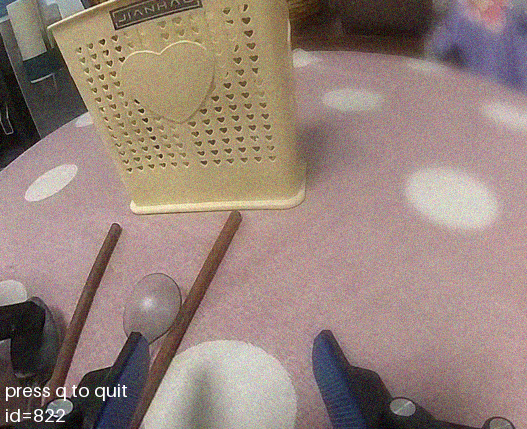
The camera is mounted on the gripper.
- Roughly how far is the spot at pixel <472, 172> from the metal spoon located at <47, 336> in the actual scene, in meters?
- 0.315 m
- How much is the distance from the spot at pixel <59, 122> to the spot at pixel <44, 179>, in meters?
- I get 0.679 m.
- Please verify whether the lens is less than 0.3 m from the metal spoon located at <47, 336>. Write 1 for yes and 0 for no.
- 1
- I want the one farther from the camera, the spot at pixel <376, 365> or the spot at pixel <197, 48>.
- the spot at pixel <197, 48>
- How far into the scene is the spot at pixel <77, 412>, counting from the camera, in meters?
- Its depth is about 0.067 m.
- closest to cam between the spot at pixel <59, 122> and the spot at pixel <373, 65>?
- The spot at pixel <373, 65> is nearer the lens.
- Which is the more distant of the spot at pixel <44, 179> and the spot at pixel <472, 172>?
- The spot at pixel <44, 179>, by depth.
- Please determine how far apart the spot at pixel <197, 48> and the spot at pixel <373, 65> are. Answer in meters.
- About 0.383 m apart.
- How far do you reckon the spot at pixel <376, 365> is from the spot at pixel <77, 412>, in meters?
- That's roughly 0.124 m.
